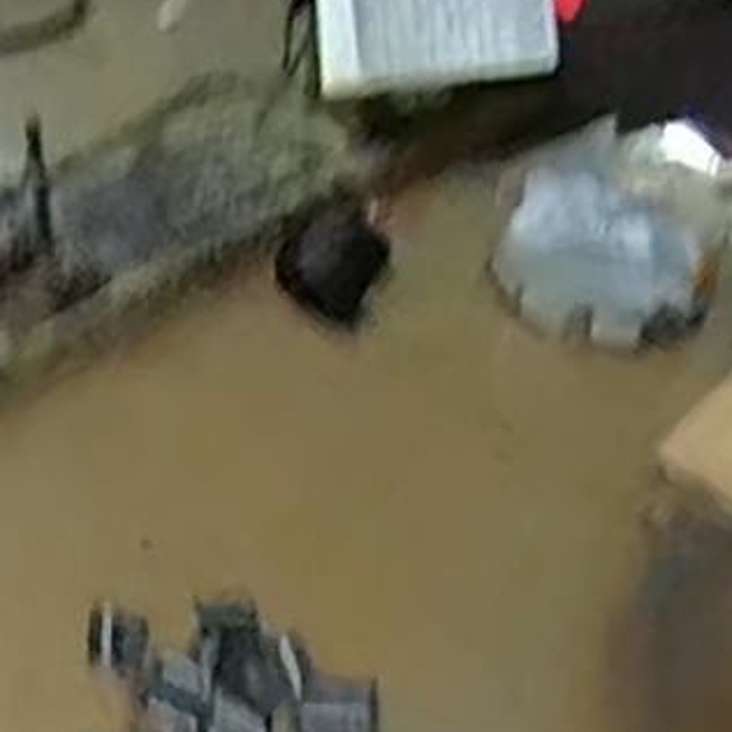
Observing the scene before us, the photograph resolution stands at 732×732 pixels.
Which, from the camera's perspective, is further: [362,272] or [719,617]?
[362,272]

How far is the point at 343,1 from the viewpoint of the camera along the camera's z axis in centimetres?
61.0

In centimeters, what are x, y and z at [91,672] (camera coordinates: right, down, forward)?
(-8.6, 9.6, 44.0)

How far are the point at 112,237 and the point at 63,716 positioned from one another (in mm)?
230

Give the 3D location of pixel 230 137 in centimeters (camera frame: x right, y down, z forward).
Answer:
(-6.3, -10.6, 66.2)

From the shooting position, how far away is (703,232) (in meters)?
0.625

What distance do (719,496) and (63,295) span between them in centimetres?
26.0

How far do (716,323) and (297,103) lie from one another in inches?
8.85

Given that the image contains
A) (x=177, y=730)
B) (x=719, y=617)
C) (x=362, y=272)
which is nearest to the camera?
(x=177, y=730)

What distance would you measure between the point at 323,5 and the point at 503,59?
0.272 feet

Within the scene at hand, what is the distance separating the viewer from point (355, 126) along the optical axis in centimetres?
67.8

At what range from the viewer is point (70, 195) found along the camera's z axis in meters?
0.627

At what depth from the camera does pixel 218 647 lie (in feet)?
1.459

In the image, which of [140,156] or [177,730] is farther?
[140,156]

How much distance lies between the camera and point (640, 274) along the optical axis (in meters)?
0.601

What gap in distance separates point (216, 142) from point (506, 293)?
0.155m

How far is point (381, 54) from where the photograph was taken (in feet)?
2.042

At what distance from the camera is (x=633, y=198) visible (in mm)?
650

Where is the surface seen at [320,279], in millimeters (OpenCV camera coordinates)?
(-19, -36, 599)

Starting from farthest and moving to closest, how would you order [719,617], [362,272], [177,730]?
[362,272] → [719,617] → [177,730]

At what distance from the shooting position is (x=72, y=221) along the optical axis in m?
0.597

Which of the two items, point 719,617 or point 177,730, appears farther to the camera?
point 719,617

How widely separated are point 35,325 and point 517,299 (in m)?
0.203
